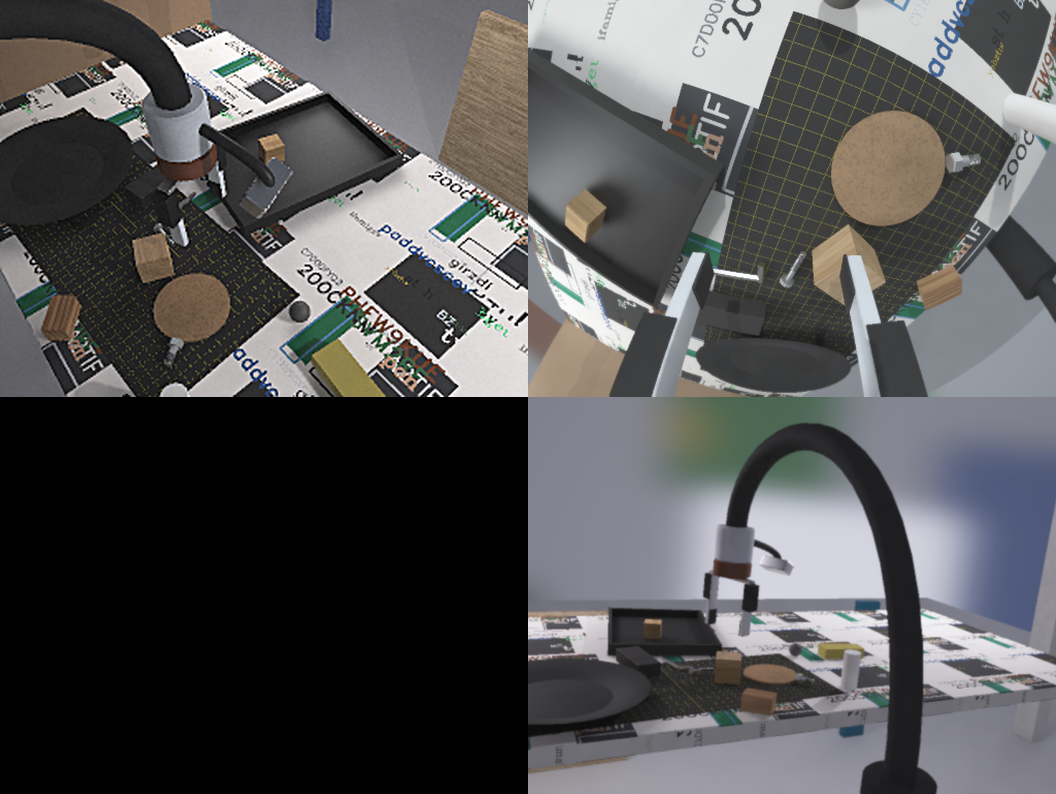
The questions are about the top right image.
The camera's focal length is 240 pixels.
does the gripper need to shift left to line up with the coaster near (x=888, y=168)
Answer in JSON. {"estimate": false}
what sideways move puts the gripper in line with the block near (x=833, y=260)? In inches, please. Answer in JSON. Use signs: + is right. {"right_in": 1.7}
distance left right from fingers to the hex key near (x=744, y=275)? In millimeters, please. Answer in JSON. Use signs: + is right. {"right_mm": -40}
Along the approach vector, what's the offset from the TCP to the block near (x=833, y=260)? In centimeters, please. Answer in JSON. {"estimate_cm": 3.9}
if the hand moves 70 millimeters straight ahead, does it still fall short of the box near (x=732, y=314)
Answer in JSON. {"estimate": false}
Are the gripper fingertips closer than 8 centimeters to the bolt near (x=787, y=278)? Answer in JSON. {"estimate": false}
